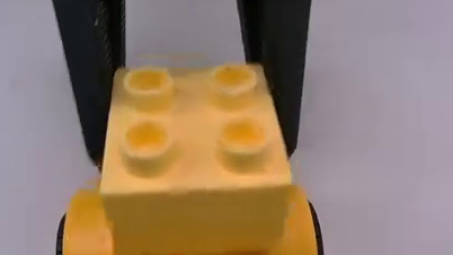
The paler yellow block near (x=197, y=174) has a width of 0.033 metres.
